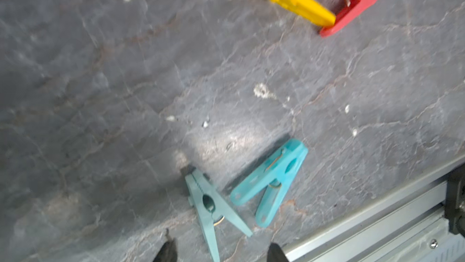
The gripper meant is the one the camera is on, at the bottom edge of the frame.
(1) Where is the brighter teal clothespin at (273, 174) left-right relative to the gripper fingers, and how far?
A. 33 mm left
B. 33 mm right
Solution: B
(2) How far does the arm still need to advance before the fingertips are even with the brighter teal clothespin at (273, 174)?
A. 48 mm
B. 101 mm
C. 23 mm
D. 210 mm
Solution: A
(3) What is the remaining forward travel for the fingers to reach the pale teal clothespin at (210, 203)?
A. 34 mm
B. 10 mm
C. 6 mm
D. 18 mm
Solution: A
